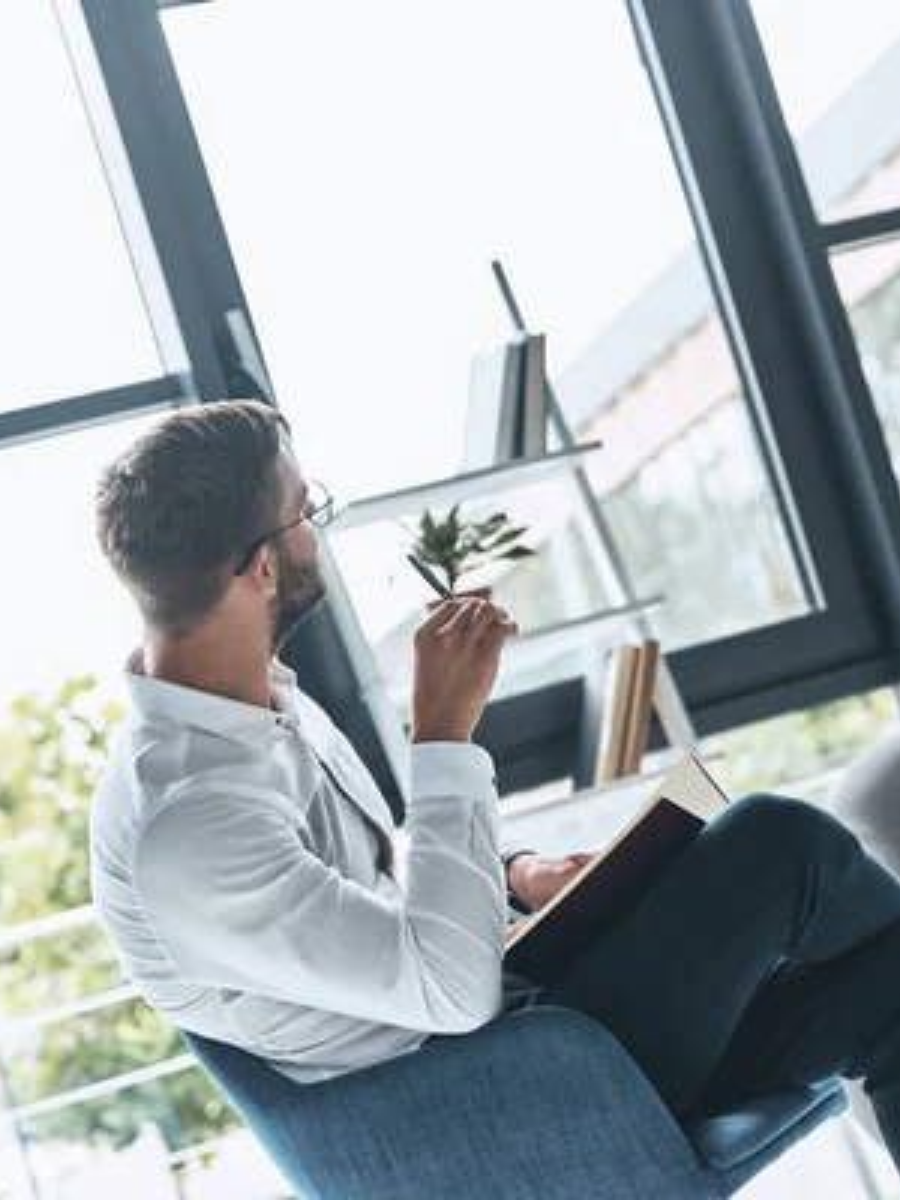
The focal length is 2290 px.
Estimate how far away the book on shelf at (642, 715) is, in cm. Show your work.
Endpoints: (651, 639), (630, 775)
Physical span: about 19.7 cm
Apparent span = sqrt((651 - 630)^2 + (775 - 639)^2) = 138 px
Depth = focal length * physical span / apparent span = 2290 * 19.7 / 138 = 326.9 cm
